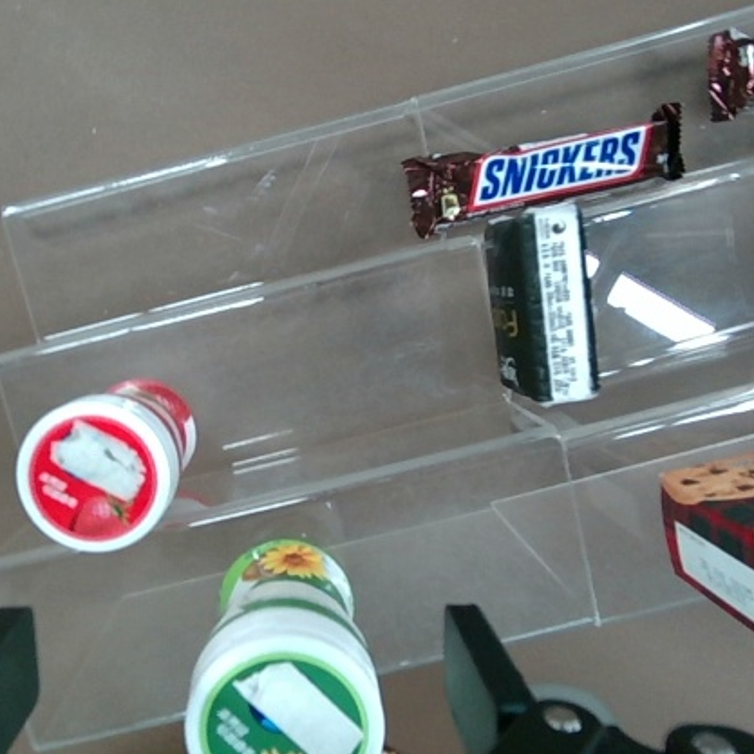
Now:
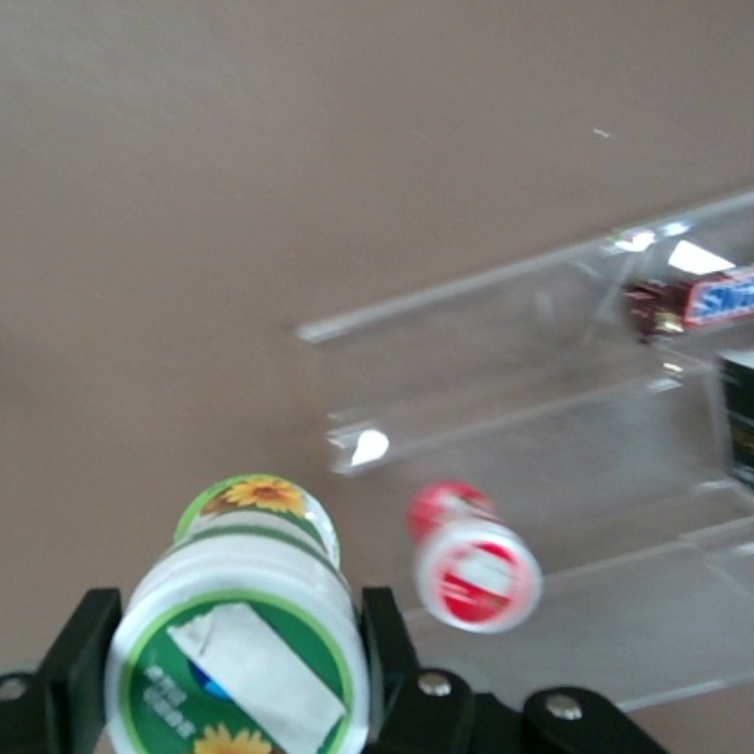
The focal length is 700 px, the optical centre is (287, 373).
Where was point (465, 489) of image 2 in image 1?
[151, 386]
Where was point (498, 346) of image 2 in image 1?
[257, 242]
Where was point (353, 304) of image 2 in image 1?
[79, 180]
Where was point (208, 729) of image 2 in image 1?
moved
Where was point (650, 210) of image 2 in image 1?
[440, 81]
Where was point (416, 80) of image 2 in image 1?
out of view
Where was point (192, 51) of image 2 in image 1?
out of view
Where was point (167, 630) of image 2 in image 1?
moved
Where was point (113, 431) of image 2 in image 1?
out of view
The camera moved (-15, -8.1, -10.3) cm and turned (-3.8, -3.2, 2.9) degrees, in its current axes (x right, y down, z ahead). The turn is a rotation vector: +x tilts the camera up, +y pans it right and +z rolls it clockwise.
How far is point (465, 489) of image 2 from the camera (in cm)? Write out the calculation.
In image 1: (151, 386)
Lens distortion: small
Corrected for the turn = (151, 386) rotated by (3.8, 3.2, -2.9) degrees = (191, 345)
Shift in x = 191 - 465 = -274 px
Pixels from centre = 191 - 287 = -96 px
Depth = (focal length * move right - pixels from centre * move ahead) / shift = (700 * (-15) - (-96) * (-10.3)) / (-274) = (-10500 - 988.8) / (-274) = -11488.8 / (-274) = 41.9 cm
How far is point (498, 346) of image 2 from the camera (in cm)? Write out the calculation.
In image 1: (257, 242)
Lens distortion: small
Corrected for the turn = (257, 242) rotated by (3.8, 3.2, -2.9) degrees = (288, 194)
Shift in x = 288 - 498 = -210 px
Pixels from centre = 288 - 287 = 1 px
Depth = (focal length * move right - pixels from centre * move ahead) / shift = (700 * (-15) - 1 * (-10.3)) / (-210) = (-10500 - (-10.3)) / (-210) = -10489.7 / (-210) = 50.0 cm
